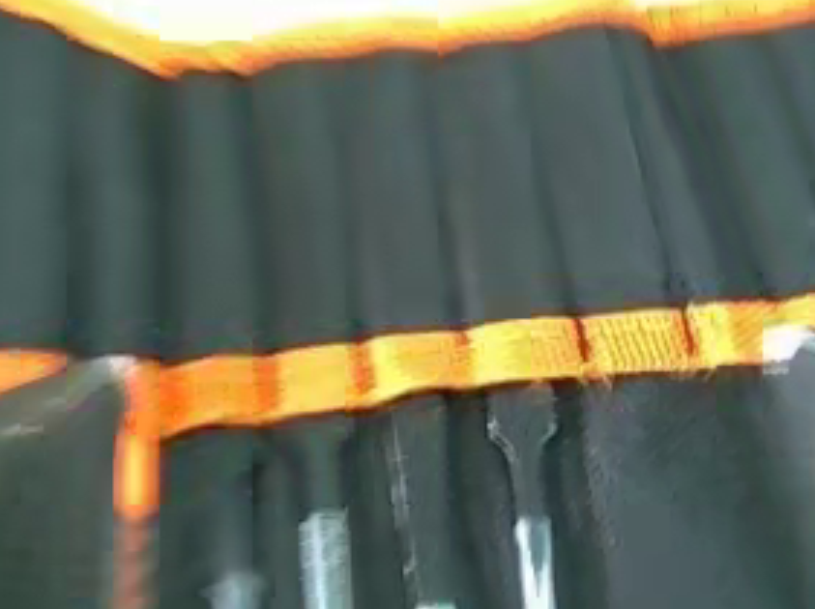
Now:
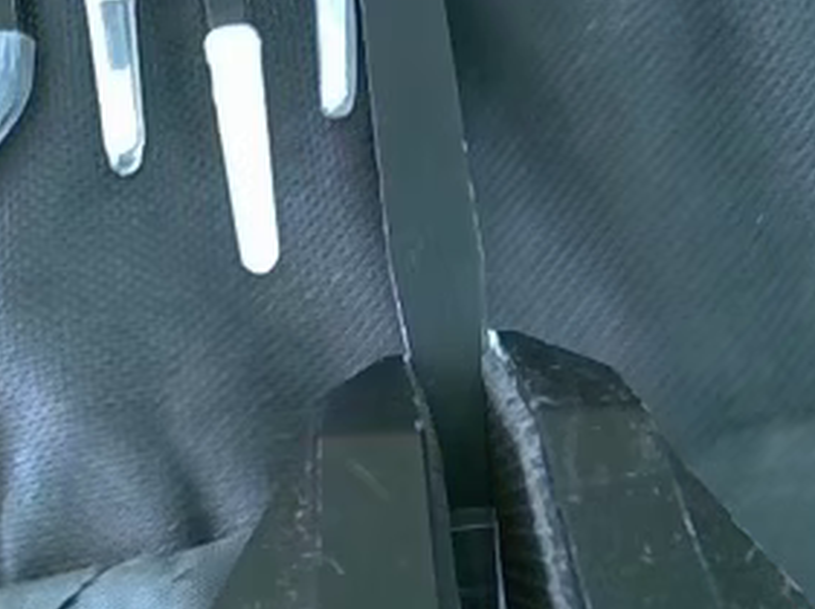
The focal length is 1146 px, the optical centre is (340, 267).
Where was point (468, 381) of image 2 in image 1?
out of view
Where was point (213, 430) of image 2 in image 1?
out of view
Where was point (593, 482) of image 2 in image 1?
on the gripper
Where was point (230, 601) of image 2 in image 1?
on the gripper
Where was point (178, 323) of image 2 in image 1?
out of view
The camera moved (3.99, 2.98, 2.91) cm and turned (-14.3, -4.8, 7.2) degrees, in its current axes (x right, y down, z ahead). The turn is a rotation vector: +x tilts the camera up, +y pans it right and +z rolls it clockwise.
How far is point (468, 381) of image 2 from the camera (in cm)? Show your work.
Match in image 1: out of view, so can't triangulate
Estimated depth ≈ 9.6 cm
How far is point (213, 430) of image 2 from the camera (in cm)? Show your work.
Match in image 1: out of view, so can't triangulate
Estimated depth ≈ 11.3 cm
